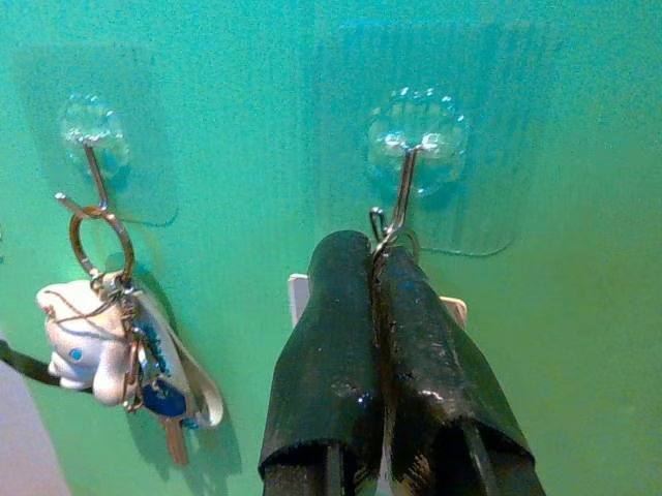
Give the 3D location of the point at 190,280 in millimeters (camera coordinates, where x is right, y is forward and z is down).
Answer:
(-49, 149, 13)

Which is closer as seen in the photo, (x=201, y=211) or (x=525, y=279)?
(x=525, y=279)

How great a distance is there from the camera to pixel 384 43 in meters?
0.098

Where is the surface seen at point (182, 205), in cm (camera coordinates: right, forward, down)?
(-4.8, 13.5, -1.3)

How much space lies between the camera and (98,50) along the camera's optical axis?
0.120 metres

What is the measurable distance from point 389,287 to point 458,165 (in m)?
0.041

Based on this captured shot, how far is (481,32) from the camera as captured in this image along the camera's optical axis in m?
0.091

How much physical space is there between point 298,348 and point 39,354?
0.193 metres

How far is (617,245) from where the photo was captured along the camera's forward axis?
102 millimetres

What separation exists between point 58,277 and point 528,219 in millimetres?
175

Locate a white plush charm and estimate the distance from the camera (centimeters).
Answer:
(78, 350), 14.5 centimeters

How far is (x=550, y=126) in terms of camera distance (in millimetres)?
94

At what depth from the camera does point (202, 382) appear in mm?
163

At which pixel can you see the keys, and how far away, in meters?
[155,389], 0.153 meters

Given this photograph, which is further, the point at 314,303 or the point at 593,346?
the point at 593,346

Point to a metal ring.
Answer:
(100, 240)

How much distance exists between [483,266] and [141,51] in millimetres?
112

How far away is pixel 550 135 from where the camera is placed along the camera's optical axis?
9.5 centimetres

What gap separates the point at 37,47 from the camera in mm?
126
